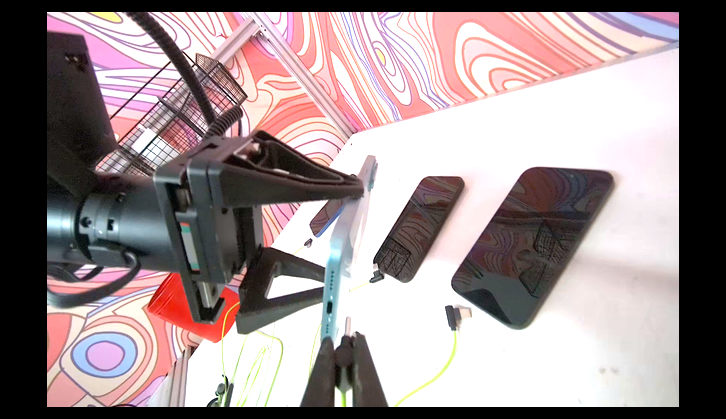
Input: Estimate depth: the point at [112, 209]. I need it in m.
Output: 0.135 m.
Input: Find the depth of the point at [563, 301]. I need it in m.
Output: 0.198 m.
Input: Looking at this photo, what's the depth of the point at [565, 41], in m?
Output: 0.343 m.
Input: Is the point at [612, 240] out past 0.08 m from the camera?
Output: Yes.
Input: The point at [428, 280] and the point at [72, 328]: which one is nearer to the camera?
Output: The point at [428, 280].
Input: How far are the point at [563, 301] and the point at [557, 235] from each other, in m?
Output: 0.051 m.
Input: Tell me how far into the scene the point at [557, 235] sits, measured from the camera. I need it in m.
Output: 0.222 m.
